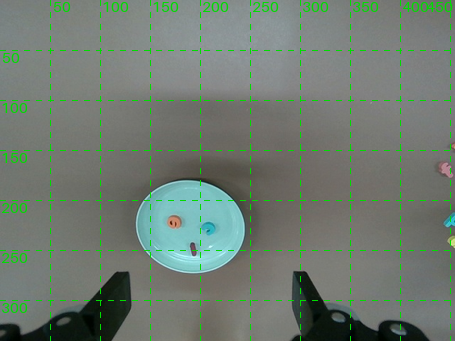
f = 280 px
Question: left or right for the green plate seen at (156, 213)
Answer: For the green plate seen at (156, 213), it's left.

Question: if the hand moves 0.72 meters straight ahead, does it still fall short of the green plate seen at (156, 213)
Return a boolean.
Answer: False

